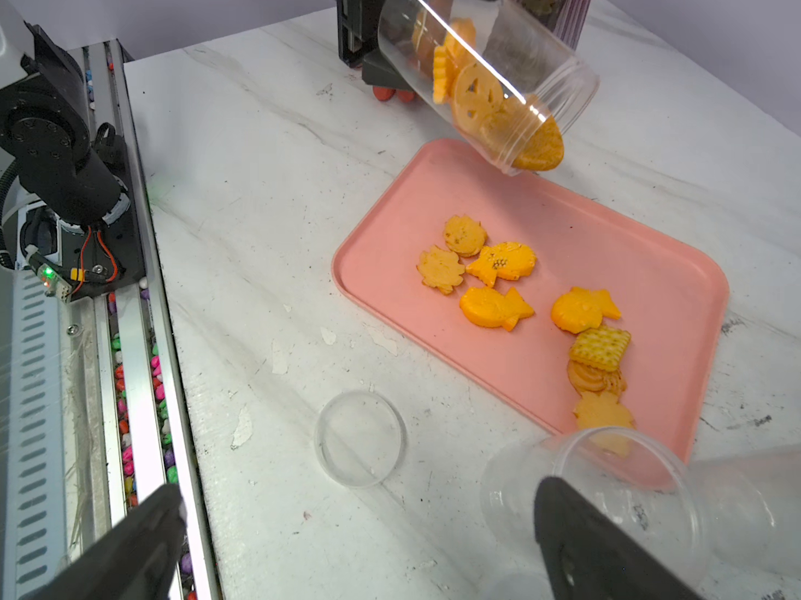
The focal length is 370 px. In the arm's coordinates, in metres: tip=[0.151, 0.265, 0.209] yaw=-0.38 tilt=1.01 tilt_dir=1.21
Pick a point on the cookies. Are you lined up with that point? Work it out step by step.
Cookies: pixel (469, 90)
Where the gripper would land, going straight down: (366, 521)
Gap right in the image ≈ 0.061 m
Gap up in the image ≈ 0.195 m
Image right, in the arm's axes = (cos(yaw), sin(yaw)) = (cos(-0.38), sin(-0.38)) = (0.929, -0.371)
Image up, in the arm's axes = (-sin(yaw), cos(yaw)) = (0.371, 0.929)
Move = gap right × image right + gap up × image up = 0.061 × (0.929, -0.371) + 0.195 × (0.371, 0.929) = (0.129, 0.159) m
Target = tip + move = (0.151, 0.265) + (0.129, 0.159) = (0.280, 0.424) m
Length of the move = √(0.129² + 0.159²) = 0.205 m
Lined up (within 0.02 m)? 0.205 ≥ 0.02, so no
